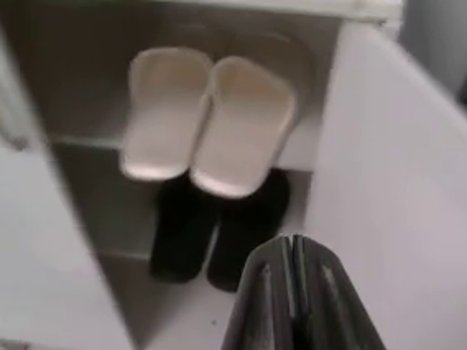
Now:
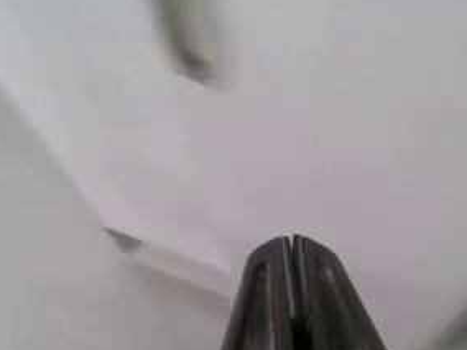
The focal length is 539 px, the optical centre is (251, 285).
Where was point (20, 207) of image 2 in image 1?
out of view
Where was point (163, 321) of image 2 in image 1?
out of view
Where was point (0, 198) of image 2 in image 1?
out of view
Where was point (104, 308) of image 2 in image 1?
out of view
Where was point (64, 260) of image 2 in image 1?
out of view
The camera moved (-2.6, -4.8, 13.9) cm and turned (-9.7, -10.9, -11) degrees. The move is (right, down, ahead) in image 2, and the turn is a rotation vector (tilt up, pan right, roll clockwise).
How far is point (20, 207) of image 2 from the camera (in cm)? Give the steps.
Match in image 1: out of view, so can't triangulate
Estimated depth ≈ 111.1 cm
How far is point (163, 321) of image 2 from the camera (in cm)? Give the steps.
Match in image 1: out of view, so can't triangulate
Estimated depth ≈ 99.4 cm
